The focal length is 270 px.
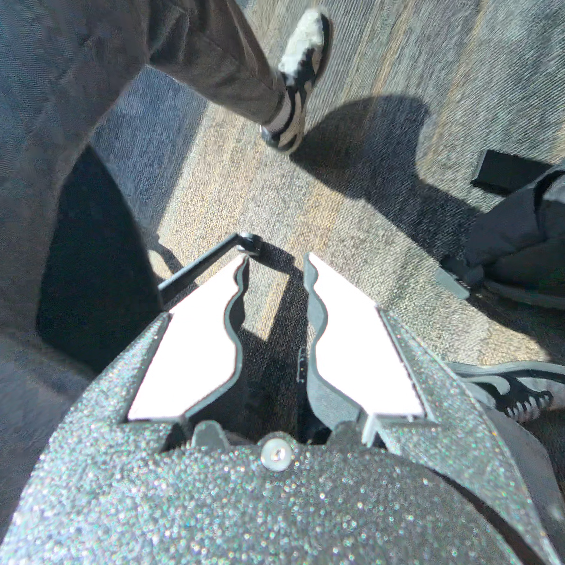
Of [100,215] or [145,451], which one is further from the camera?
[100,215]

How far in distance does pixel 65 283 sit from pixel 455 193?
758mm

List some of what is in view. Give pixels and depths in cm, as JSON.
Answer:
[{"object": "chair caster", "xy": [249, 242], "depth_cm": 68.3}, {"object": "dark bag", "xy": [521, 226], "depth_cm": 38.2}, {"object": "sunlit carpet", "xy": [306, 205], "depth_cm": 70.2}]

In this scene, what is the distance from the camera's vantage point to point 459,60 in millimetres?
670

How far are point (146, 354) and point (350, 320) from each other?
0.208ft

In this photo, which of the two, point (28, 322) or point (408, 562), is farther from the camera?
point (28, 322)

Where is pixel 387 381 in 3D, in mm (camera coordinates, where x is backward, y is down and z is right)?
(-70, 26, 27)

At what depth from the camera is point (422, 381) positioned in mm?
70

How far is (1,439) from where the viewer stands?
97 mm

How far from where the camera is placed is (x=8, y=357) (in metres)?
0.110

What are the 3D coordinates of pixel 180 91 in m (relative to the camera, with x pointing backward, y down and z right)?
(-0.782, -0.556, -0.295)

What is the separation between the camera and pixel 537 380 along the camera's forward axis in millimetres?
515

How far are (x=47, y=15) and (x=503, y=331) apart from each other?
2.692ft

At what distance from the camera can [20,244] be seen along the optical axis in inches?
5.79

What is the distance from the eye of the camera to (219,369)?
7.2cm

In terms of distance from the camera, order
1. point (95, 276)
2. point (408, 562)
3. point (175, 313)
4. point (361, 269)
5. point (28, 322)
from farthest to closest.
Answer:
1. point (361, 269)
2. point (28, 322)
3. point (95, 276)
4. point (175, 313)
5. point (408, 562)

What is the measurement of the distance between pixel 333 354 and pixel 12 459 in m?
0.127

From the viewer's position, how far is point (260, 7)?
2.551 feet
